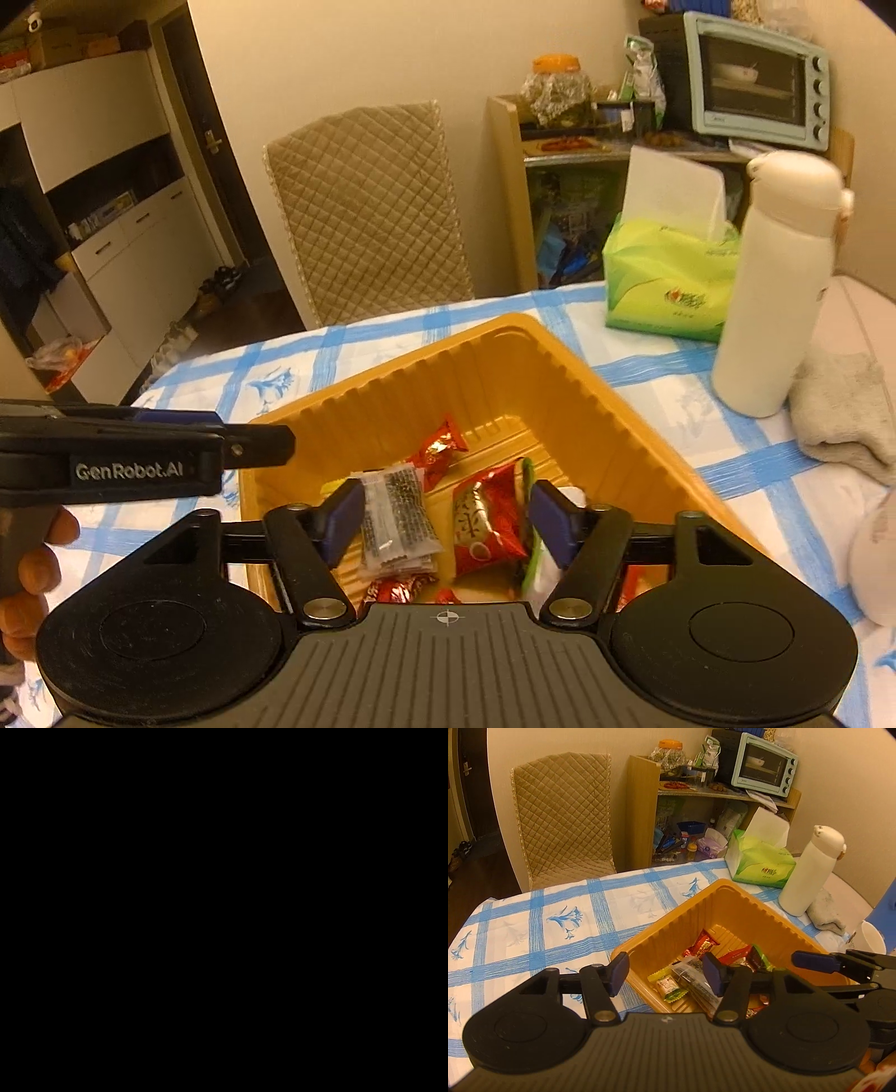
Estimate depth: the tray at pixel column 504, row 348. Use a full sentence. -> The scene depth at the tray at pixel column 504, row 348 is 11.5 inches.
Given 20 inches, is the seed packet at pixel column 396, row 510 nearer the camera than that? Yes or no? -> Yes
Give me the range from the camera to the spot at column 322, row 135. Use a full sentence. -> The picture puts the spot at column 322, row 135 at a depth of 32.6 inches.
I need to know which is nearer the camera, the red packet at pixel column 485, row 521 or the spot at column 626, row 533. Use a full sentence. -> Checking the red packet at pixel column 485, row 521 against the spot at column 626, row 533, the one with less depth is the spot at column 626, row 533.
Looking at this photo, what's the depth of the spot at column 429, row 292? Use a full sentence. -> The distance between the lens and the spot at column 429, row 292 is 42.1 inches.
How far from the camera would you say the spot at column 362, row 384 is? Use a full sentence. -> The spot at column 362, row 384 appears at a camera distance of 10.7 inches.
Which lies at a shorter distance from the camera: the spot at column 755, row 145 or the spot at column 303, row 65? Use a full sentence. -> Of the spot at column 755, row 145 and the spot at column 303, row 65, nearest the camera position is the spot at column 755, row 145.
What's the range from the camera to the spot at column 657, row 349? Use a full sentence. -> Measured from the camera, the spot at column 657, row 349 is 13.2 inches away.
